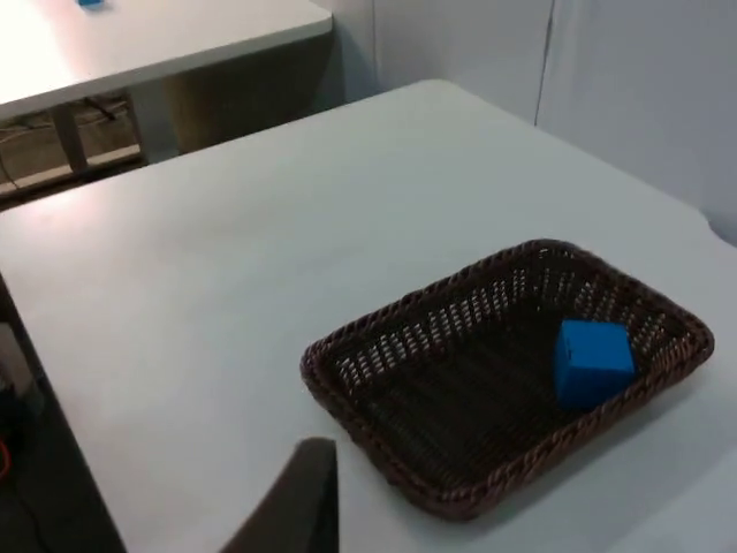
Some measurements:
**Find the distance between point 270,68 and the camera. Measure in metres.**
1.384 metres

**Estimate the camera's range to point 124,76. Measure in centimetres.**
111.4 centimetres

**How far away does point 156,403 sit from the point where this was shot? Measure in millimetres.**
604 millimetres

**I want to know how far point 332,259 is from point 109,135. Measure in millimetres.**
1838 millimetres

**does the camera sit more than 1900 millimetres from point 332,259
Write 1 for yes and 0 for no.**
0

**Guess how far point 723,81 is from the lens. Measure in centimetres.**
73.9 centimetres

